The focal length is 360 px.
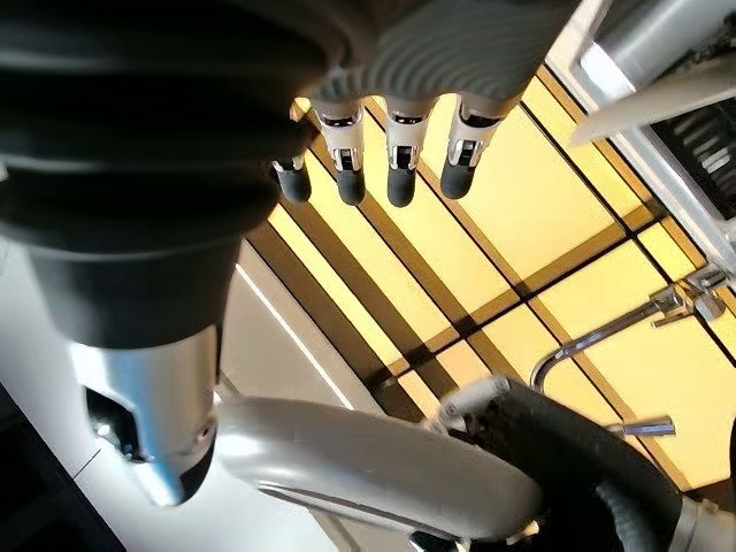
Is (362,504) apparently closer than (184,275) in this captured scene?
No

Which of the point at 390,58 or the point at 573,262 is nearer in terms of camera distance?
the point at 390,58

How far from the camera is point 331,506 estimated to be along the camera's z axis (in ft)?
0.62

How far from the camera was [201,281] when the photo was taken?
64 millimetres

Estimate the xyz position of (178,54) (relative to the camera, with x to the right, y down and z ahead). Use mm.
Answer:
(-23, -31, 48)

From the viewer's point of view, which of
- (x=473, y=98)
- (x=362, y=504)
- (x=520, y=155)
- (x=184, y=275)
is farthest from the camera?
(x=520, y=155)

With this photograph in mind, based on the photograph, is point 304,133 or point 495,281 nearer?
point 304,133

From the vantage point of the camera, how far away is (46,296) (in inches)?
2.39

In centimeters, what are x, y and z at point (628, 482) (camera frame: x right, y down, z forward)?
(14.0, 9.6, 18.3)

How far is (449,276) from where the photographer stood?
2.782 feet

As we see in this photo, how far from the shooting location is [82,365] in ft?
0.22

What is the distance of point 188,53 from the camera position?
4.9 cm

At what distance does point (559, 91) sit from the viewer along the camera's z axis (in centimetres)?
65.7

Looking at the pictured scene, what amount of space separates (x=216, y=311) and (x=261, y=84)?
40mm

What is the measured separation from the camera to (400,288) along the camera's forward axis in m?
0.90

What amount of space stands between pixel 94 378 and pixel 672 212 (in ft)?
2.68

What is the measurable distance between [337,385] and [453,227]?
0.43 meters

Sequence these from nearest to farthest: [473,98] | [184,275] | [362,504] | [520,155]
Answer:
1. [184,275]
2. [473,98]
3. [362,504]
4. [520,155]

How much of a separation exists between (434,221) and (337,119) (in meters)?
0.73

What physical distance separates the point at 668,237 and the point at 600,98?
282mm

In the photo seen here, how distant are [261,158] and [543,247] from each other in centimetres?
79.9

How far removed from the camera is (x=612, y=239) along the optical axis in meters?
0.68

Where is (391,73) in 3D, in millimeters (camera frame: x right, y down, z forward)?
(9, -49, 83)
